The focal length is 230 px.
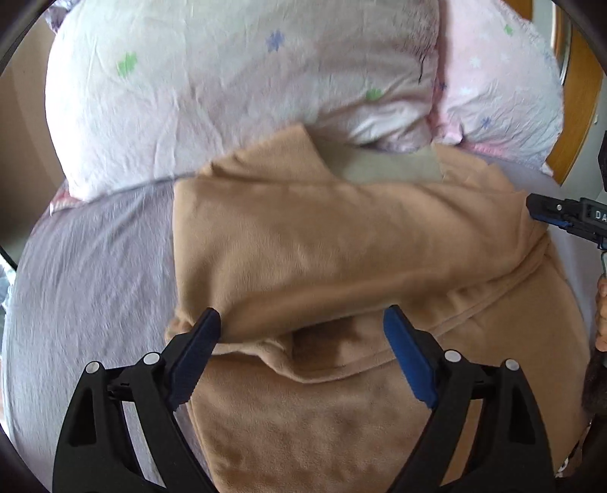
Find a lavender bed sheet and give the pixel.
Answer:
[98, 273]

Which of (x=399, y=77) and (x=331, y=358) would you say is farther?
(x=399, y=77)

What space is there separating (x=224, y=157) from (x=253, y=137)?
3.5cm

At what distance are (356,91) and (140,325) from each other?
0.289m

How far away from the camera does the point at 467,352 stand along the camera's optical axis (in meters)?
0.123

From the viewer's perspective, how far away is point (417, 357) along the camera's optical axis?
7.3 centimetres

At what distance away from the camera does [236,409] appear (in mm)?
107

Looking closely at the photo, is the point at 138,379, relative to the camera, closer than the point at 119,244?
Yes

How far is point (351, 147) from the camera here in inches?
10.03

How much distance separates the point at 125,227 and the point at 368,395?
254 mm

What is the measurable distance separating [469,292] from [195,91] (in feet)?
0.924

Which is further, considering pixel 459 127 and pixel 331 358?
pixel 459 127

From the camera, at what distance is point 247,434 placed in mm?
99

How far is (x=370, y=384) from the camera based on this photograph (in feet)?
0.388

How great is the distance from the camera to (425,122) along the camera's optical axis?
259mm

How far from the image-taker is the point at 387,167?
25.4 centimetres

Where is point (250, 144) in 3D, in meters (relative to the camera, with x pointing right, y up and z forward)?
(-0.049, 0.101, 0.208)

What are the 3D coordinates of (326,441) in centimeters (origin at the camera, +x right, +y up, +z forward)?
(1.4, -10.9, 9.8)
